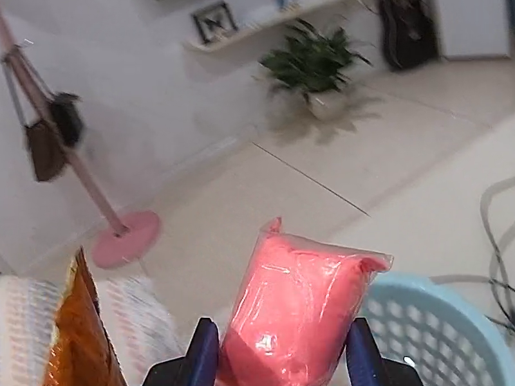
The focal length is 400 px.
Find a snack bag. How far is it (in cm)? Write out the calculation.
Location: (302, 293)
Opposite edges: (231, 318), (341, 352)
Size in the image = sqrt((341 - 231)^2 + (352 - 318)^2) = 115 px
Real size: about 3.6 cm
Distance from the camera = focal length * real size / size in the image = 400 * 3.6 / 115 = 12.5 cm
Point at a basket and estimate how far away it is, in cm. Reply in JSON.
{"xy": [420, 324], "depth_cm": 36.0}
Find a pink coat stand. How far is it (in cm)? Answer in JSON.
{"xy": [130, 234], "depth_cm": 170.2}
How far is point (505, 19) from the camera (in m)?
1.835
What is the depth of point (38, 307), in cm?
33.1
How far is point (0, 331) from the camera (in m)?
0.327
